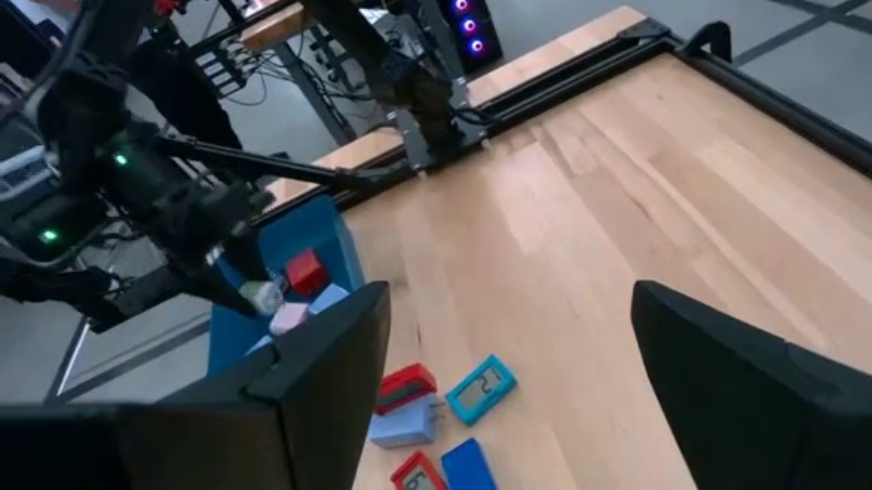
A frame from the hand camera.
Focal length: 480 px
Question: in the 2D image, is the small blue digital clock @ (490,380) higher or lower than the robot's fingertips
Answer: The small blue digital clock @ (490,380) is lower in the 2D image.

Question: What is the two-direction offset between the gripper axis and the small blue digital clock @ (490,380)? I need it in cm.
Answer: It's 1 centimeter right and 25 centimeters down.

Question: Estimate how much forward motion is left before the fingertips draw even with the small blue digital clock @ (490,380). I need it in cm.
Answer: 28 centimeters or so.

